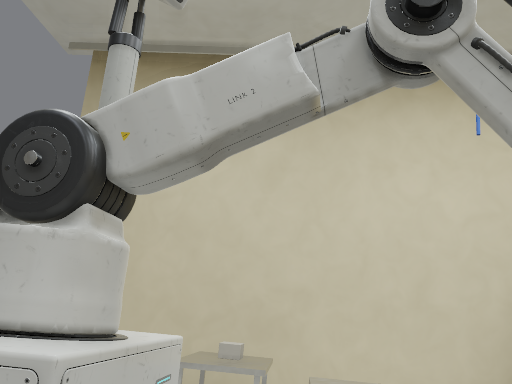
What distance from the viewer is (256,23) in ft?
16.925

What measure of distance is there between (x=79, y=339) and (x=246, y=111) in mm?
287

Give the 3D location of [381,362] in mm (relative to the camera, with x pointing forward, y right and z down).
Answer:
(4771, 1269, 1724)

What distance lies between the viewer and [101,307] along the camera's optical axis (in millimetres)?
494

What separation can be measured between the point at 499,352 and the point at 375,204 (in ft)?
6.236

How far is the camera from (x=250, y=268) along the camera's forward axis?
5.125m

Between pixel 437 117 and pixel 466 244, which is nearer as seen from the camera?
pixel 466 244

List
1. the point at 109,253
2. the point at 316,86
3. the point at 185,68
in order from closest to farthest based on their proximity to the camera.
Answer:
the point at 109,253
the point at 316,86
the point at 185,68

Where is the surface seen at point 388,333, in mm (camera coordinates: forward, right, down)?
(4836, 1358, 1450)

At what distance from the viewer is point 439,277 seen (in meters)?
4.936

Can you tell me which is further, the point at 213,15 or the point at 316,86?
the point at 213,15

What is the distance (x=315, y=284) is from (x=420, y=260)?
1.139 m

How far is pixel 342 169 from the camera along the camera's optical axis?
532.5 centimetres

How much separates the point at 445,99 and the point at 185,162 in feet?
18.054

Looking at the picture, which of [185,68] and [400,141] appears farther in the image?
[185,68]

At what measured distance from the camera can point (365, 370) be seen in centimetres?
476.4

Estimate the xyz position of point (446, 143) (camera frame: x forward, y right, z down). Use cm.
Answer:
(530.2, 214.0, -54.5)

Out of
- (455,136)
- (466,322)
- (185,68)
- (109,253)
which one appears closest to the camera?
(109,253)

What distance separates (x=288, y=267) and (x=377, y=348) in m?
1.215

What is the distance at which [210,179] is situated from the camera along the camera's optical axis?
5426 mm

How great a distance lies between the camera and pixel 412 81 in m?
0.559

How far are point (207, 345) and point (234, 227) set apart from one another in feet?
4.206

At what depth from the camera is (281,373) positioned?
15.824 feet
